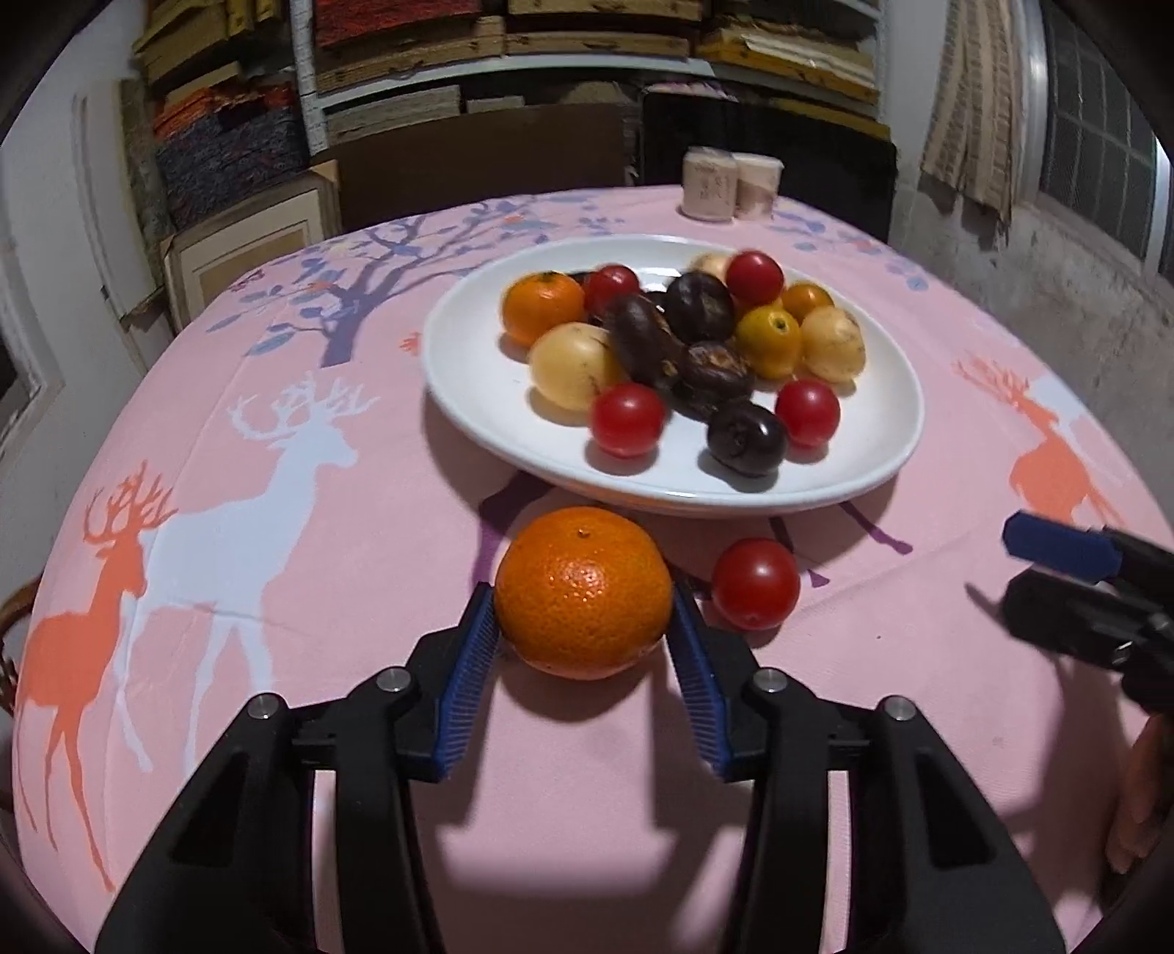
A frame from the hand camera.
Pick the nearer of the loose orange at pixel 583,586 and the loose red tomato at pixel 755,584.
The loose orange, by the look of it.
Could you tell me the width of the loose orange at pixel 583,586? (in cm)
It measures about 4.4 centimeters.
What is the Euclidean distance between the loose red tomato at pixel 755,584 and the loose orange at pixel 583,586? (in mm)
My estimate is 58 millimeters.
